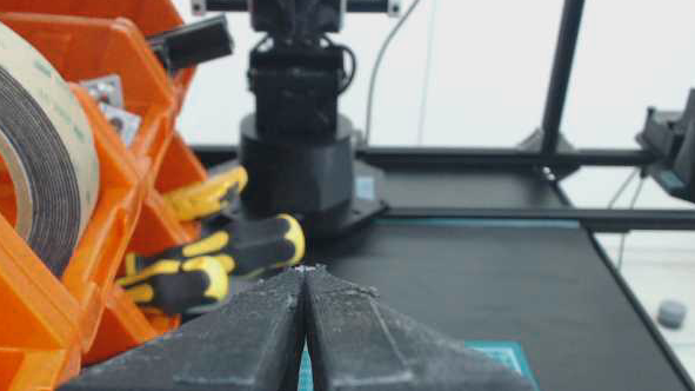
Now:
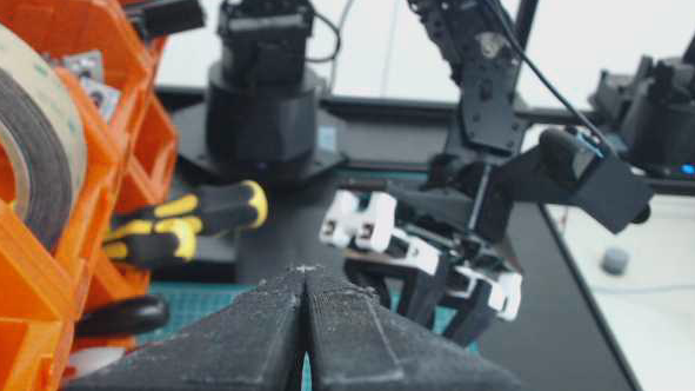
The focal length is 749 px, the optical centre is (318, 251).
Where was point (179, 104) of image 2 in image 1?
[212, 162]
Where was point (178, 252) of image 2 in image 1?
[208, 292]
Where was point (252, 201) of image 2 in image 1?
[288, 236]
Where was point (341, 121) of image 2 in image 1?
[379, 170]
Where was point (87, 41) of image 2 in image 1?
[105, 66]
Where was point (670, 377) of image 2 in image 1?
out of view
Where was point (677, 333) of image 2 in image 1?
out of view
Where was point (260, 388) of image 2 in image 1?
on the gripper
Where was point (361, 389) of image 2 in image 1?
on the gripper
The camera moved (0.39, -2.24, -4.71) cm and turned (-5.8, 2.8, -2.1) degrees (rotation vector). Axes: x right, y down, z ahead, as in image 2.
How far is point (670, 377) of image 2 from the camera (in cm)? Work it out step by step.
Same point in image 1: out of view, so can't triangulate
Depth by eye ~ 163.6 cm
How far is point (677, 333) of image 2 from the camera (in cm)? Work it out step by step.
Same point in image 1: out of view, so can't triangulate
Depth by eye ~ 176.8 cm
